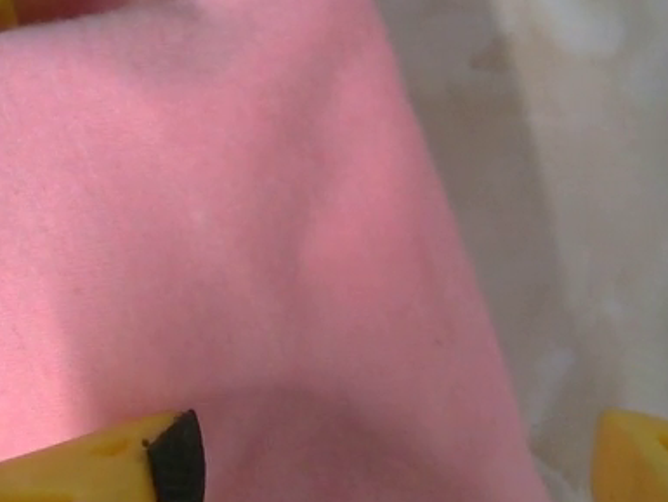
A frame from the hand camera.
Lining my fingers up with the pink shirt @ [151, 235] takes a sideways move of 0.045 metres left.
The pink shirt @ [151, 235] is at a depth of 0.126 metres.
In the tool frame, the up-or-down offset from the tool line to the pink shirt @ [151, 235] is 0.010 metres up.
